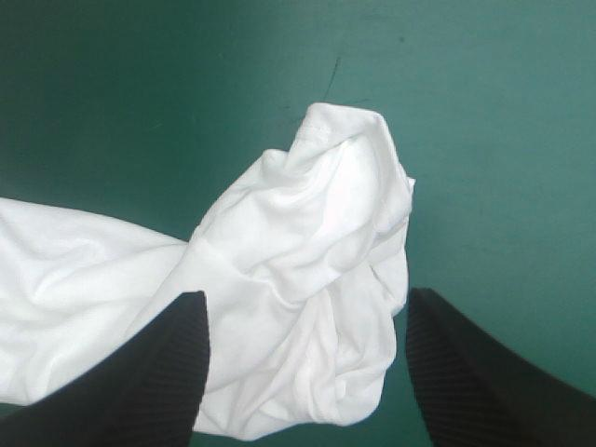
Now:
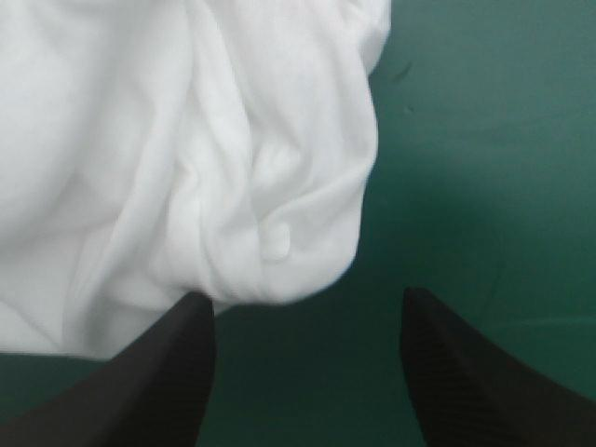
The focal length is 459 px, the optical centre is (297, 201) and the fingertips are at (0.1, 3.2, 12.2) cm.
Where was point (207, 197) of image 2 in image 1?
[314, 369]
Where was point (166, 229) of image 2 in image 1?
[294, 382]
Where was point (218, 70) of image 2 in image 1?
[327, 315]
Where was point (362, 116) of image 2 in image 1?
[389, 339]
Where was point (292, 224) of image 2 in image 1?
[347, 382]
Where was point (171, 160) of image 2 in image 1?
[302, 353]
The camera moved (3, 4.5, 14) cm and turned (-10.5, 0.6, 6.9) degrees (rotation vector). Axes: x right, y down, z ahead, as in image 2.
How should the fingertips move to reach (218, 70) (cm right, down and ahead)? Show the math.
In image 1: (327, 315)
Lens distortion: small
With the camera's turn undone = (327, 315) rotated by (10.5, -0.6, -6.9) degrees = (330, 225)
Shift in y = 225 - 70 = 155 px
Pixels from centre = 225 - 201 = 24 px
Depth = (focal length × move down - pixels from centre × move ahead) / shift = (459 × 4.5 - 24 × 14) / 155 = (2065.5 - 336) / 155 = 1729.5 / 155 = 11.2 cm
Right of the camera = (x - centre x) × depth / focal length = (218 - 297) × 11.2 / 459 = -1.9 cm
Down from the camera = (y - centre y) × depth / focal length = (70 - 201) × 11.2 / 459 = -3.2 cm
From the fingertips = (right, down, depth) - fingertips = (-1.9, -3.2, 11.2) - (0.1, 3.2, 12.2) = (-2.0, -6.4, -1.0) cm
If I closed now, would that point be between the fingertips? no
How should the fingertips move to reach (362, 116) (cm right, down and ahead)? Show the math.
In image 1: (389, 339)
Lens distortion: small
With the camera's turn undone = (389, 339) rotated by (10.5, -0.6, -6.9) degrees = (391, 240)
Shift in y = 240 - 116 = 124 px
Pixels from centre = 240 - 201 = 39 px
Depth = (focal length × move down - pixels from centre × move ahead) / shift = (459 × 4.5 - 39 × 14) / 124 = (2065.5 - 546) / 124 = 1519.5 / 124 = 12.3 cm
Right of the camera = (x - centre x) × depth / focal length = (362 - 297) × 12.3 / 459 = 1.7 cm
Down from the camera = (y - centre y) × depth / focal length = (116 - 201) × 12.3 / 459 = -2.3 cm
From the fingertips = (right, down, depth) - fingertips = (1.7, -2.3, 12.3) - (0.1, 3.2, 12.2) = (1.6, -5.5, 0.1) cm
If I closed now, would that point be between the fingertips? no
